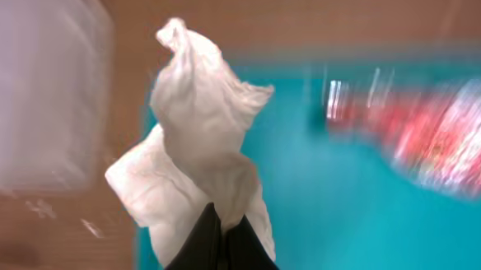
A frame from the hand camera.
Distance of the teal tray at column 357, row 221 from the lens?
203 millimeters.
In the end effector's frame, what is the left/right and up/down move toward the teal tray at column 357, row 221?
103 millimeters right; 85 millimeters down.
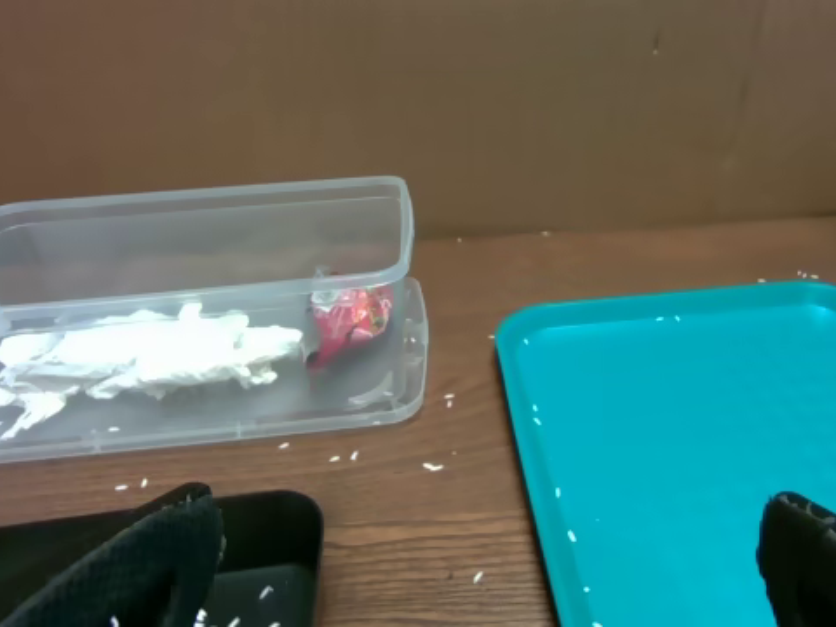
Distance of the teal tray at column 713, row 397 from the lens?
373 millimeters.
In the end effector's frame, what is the left/right and up/down move toward the black tray at column 272, row 519?
101 millimeters left; 126 millimeters down.
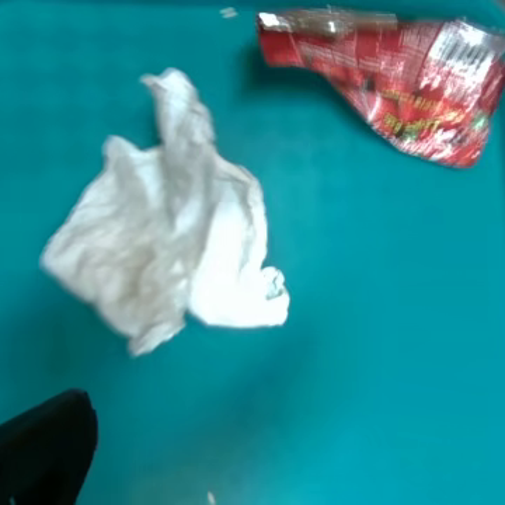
Distance of the teal tray at column 347, row 407 from the lens?
239 millimeters.
In the end effector's frame, what is the left/right and up/down move toward the red wrapper at column 418, row 72?
54 millimeters right; 54 millimeters up.
